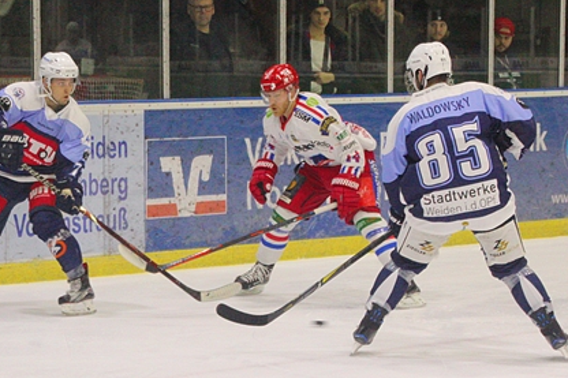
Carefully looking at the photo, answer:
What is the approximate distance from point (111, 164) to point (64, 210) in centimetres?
212

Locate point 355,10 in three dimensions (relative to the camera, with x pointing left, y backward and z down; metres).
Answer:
(-0.45, -16.03, -1.12)

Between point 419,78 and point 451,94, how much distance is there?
0.79 feet

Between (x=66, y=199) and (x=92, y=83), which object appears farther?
(x=92, y=83)

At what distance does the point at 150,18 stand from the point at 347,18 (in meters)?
1.78

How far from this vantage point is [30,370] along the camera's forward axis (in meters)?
8.84

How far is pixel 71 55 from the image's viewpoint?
1415 centimetres

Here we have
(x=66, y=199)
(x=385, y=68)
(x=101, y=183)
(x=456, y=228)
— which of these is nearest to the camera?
(x=456, y=228)

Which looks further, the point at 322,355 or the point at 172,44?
the point at 172,44

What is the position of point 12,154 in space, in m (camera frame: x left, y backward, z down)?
(1.14, -10.74, -0.14)

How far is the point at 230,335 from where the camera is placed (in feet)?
33.1

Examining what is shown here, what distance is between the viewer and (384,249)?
11122 mm

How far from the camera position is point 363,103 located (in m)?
14.6

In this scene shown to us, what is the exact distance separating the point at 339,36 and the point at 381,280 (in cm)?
678

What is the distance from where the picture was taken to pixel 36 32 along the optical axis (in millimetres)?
13880

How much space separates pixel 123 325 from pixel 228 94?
15.4 ft

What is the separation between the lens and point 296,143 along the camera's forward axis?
1125 centimetres

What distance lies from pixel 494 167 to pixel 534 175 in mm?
6800

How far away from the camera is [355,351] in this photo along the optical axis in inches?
369

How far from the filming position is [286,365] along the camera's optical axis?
357 inches

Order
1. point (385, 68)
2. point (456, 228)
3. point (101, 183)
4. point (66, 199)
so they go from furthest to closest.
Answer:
point (385, 68) → point (101, 183) → point (66, 199) → point (456, 228)

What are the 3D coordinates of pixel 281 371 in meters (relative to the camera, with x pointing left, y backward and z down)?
(0.01, -8.84, 0.63)

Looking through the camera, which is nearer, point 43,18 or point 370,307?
point 370,307
